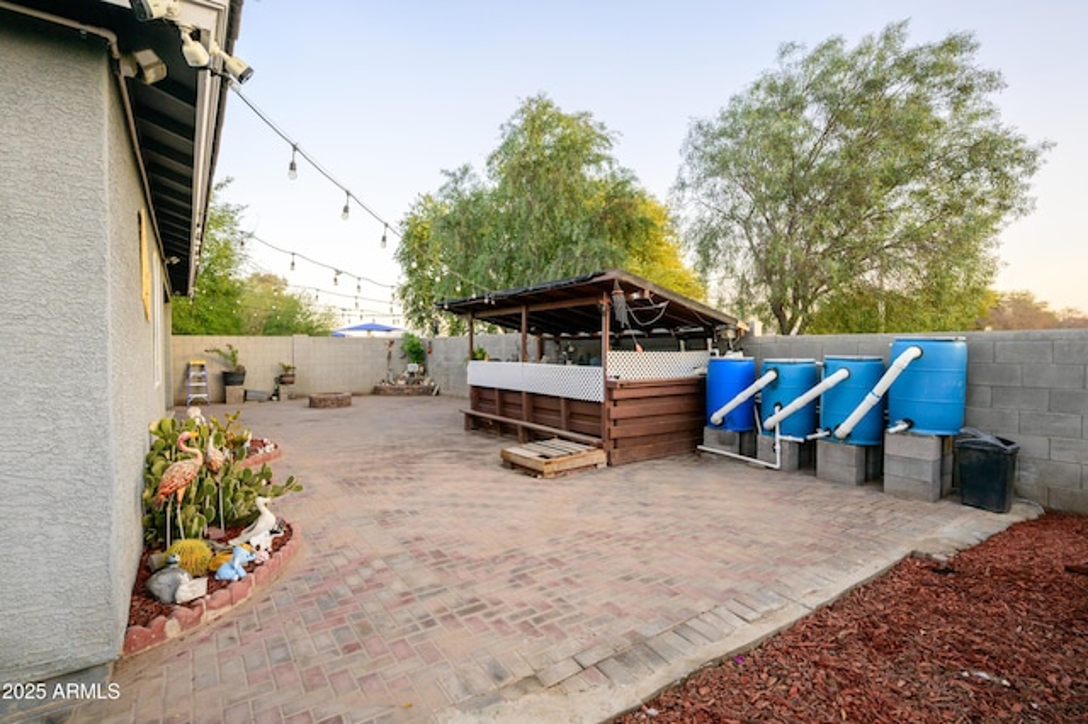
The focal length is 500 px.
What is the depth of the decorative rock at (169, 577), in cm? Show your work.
Endpoints: (176, 559), (151, 596)
True span ~ 23.3 cm
Apparent span = sqrt((176 - 151)**2 + (596 - 559)**2) = 45 px
Depth = focal length * true span / apparent span = 500 * 23.3 / 45 = 258.9 cm
